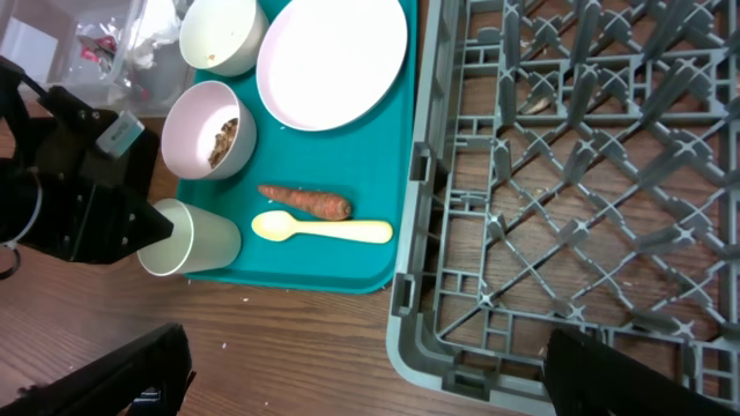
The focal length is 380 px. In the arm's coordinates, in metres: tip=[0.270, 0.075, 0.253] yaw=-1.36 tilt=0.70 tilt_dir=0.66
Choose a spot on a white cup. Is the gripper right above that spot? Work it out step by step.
White cup: pixel (201, 247)
Spot straight below the gripper: (468, 298)
Offset right in the image ~ -0.249 m
Offset up in the image ~ 0.046 m
Image right, in the arm's axes = (cos(yaw), sin(yaw)) = (cos(-1.36), sin(-1.36)) = (0.209, -0.978)
Image up, in the arm's axes = (-sin(yaw), cos(yaw)) = (0.978, 0.209)
Move = offset right * image right + offset up * image up = -0.249 * (0.209, -0.978) + 0.046 * (0.978, 0.209) = (-0.007, 0.253) m
New position = tip + move = (0.270, 0.075) + (-0.007, 0.253) = (0.263, 0.328) m
Distance to move = sqrt((-0.007)**2 + 0.253**2) = 0.253 m
Lined up (within 0.02 m)? 0.253 >= 0.02, so no
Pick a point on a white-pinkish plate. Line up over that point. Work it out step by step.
White-pinkish plate: pixel (332, 52)
Spot straight below the gripper: (468, 298)
Offset right in the image ~ -0.142 m
Offset up in the image ~ 0.275 m
Image right, in the arm's axes = (cos(yaw), sin(yaw)) = (cos(-1.36), sin(-1.36)) = (0.209, -0.978)
Image up, in the arm's axes = (-sin(yaw), cos(yaw)) = (0.978, 0.209)
Move = offset right * image right + offset up * image up = -0.142 * (0.209, -0.978) + 0.275 * (0.978, 0.209) = (0.239, 0.196) m
New position = tip + move = (0.270, 0.075) + (0.239, 0.196) = (0.509, 0.271) m
Distance to move = sqrt(0.239**2 + 0.196**2) = 0.309 m
Lined up before moving (within 0.02 m)? 0.309 >= 0.02, so no
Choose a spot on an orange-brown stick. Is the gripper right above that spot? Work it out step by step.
Orange-brown stick: pixel (322, 203)
Spot straight below the gripper: (468, 298)
Offset right in the image ~ -0.137 m
Offset up in the image ~ 0.091 m
Image right, in the arm's axes = (cos(yaw), sin(yaw)) = (cos(-1.36), sin(-1.36)) = (0.209, -0.978)
Image up, in the arm's axes = (-sin(yaw), cos(yaw)) = (0.978, 0.209)
Move = offset right * image right + offset up * image up = -0.137 * (0.209, -0.978) + 0.091 * (0.978, 0.209) = (0.060, 0.153) m
New position = tip + move = (0.270, 0.075) + (0.060, 0.153) = (0.330, 0.228) m
Distance to move = sqrt(0.060**2 + 0.153**2) = 0.164 m
Lined up (within 0.02 m)? 0.164 >= 0.02, so no
